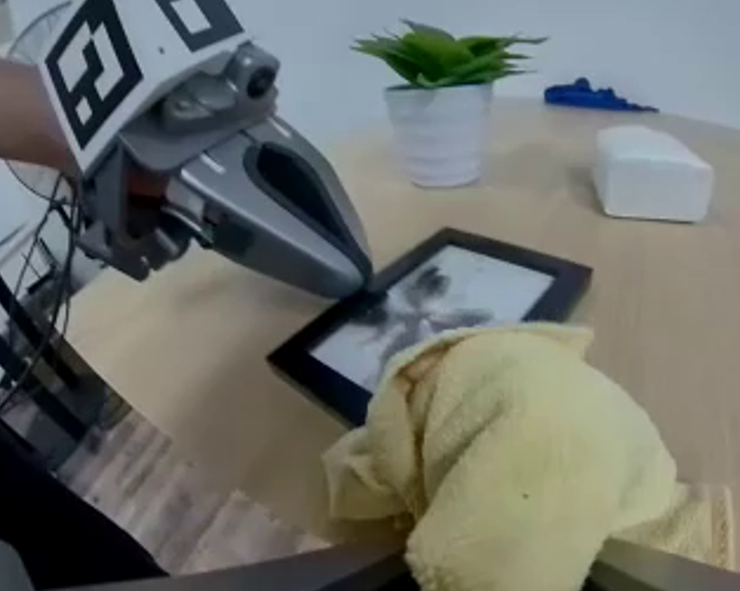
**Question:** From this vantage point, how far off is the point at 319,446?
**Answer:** 0.151 m

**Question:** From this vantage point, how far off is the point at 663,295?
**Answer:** 0.167 m

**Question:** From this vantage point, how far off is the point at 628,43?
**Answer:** 0.621 m

